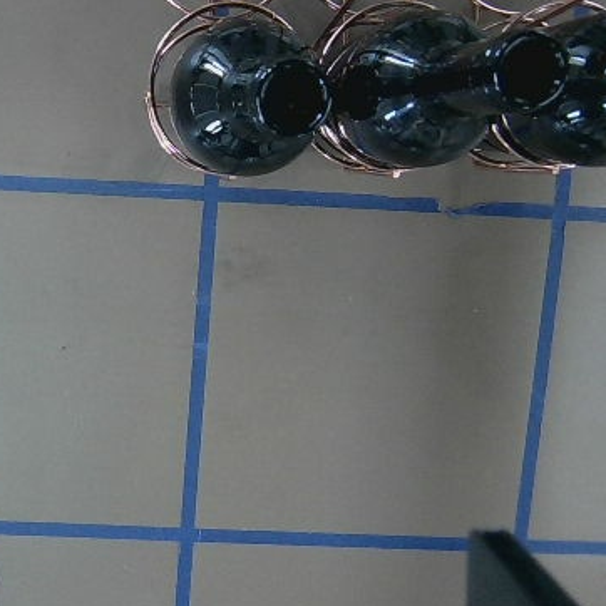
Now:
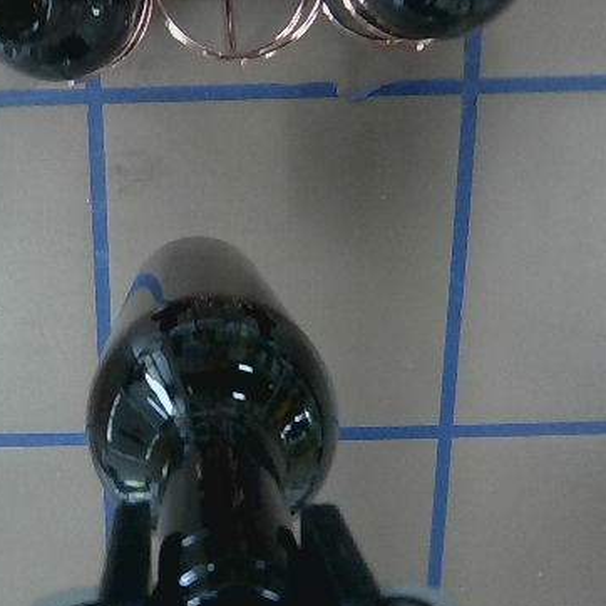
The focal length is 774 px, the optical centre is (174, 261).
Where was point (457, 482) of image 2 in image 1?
hidden
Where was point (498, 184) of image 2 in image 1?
[581, 306]
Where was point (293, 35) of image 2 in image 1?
hidden
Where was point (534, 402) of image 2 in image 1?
out of view
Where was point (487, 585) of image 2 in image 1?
out of view
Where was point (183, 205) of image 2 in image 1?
[285, 303]
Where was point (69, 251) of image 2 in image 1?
[169, 341]
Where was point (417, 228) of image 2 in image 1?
[505, 342]
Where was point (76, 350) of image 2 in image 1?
[164, 441]
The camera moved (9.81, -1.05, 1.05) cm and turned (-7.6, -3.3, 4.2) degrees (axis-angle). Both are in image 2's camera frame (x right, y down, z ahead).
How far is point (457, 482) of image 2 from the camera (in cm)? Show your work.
Same point in image 1: hidden, so can't triangulate
Estimated depth ≈ 55.5 cm
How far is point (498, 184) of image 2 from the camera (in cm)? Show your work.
Same point in image 1: (581, 306)
Lens distortion: small
With the camera's turn undone = (581, 306) rotated by (7.6, 3.3, -4.2) degrees = (640, 170)
Disparity in x = 640 − 498 = 142 px
Pixels from centre = 640 − 174 = 466 px
Depth = (focal length × move right − pixels from centre × move ahead) / disparity = (774 × 9.81 − 466 × 1.05) / 142 = (7592.94 − 489.3) / 142 = 7103.64 / 142 = 50.0 cm
